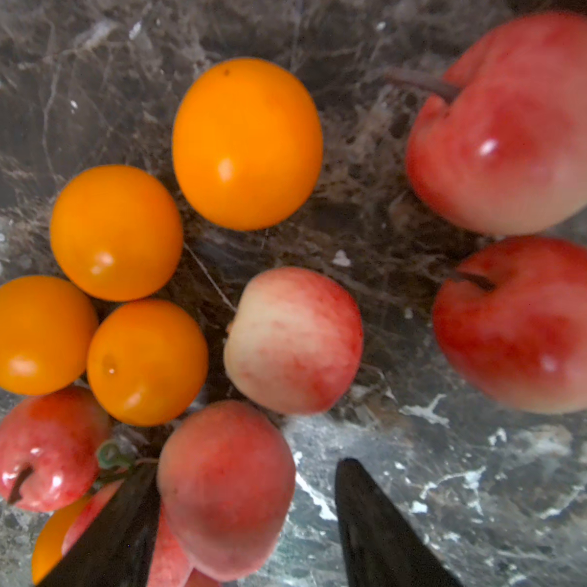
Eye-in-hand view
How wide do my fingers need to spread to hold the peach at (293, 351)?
1.1 in.
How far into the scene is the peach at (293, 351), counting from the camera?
2.8 in.
